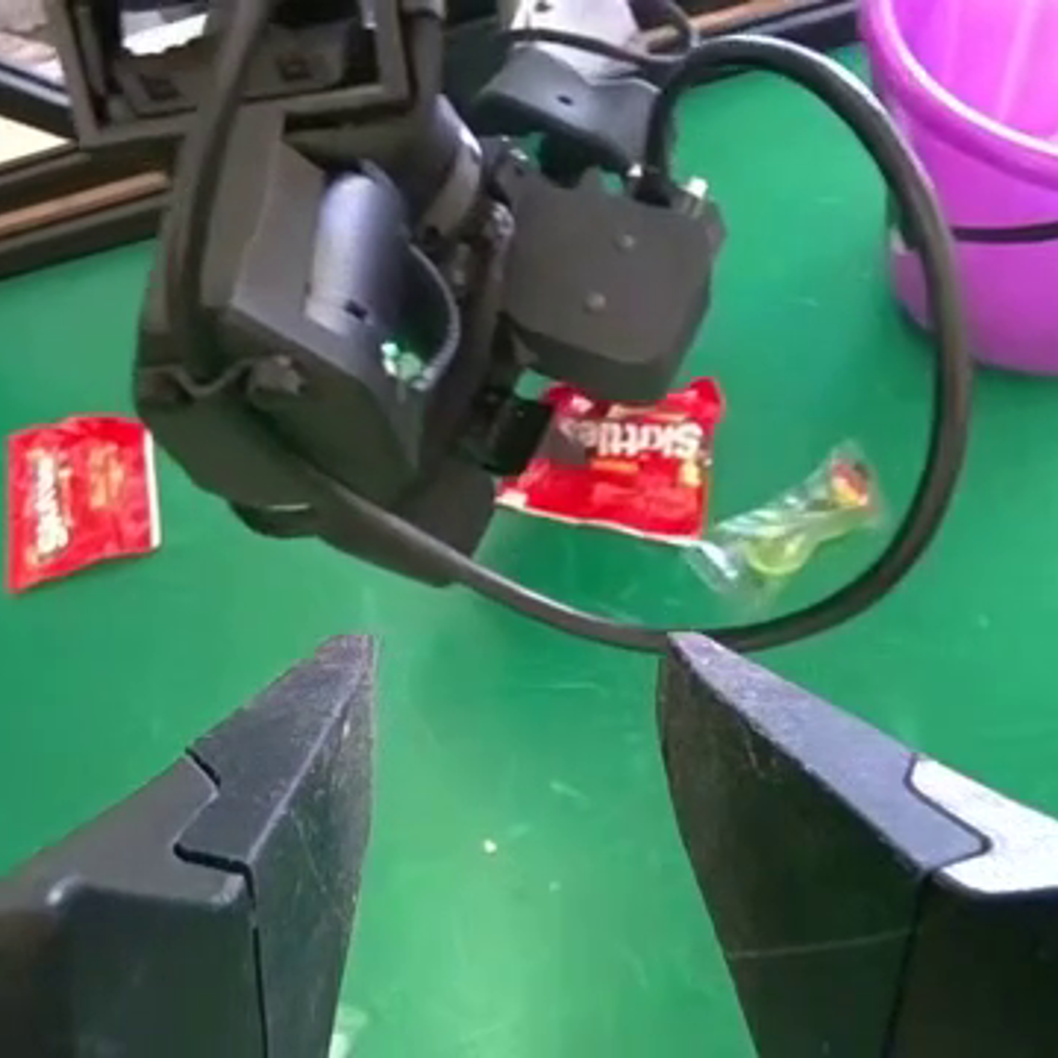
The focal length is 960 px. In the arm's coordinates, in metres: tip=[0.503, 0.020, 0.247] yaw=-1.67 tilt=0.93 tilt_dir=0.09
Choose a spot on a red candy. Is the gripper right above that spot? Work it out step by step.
Red candy: at (86, 518)
Going straight down, the gripper lands at: (662, 960)
Error right in the image ≈ -0.236 m
Error up in the image ≈ 0.187 m
Image right, in the arm's axes = (cos(yaw), sin(yaw)) = (cos(-1.67), sin(-1.67)) = (-0.099, -0.995)
Image up, in the arm's axes = (-sin(yaw), cos(yaw)) = (0.995, -0.099)
Move = error right * image right + error up * image up = -0.236 * (-0.099, -0.995) + 0.187 * (0.995, -0.099) = (0.209, 0.216) m
Target = tip + move = (0.503, 0.020) + (0.209, 0.216) = (0.712, 0.236) m
Distance to move = sqrt(0.209^2 + 0.216^2) = 0.301 m
Lined up (within 0.02 m)? 0.301 >= 0.02, so no
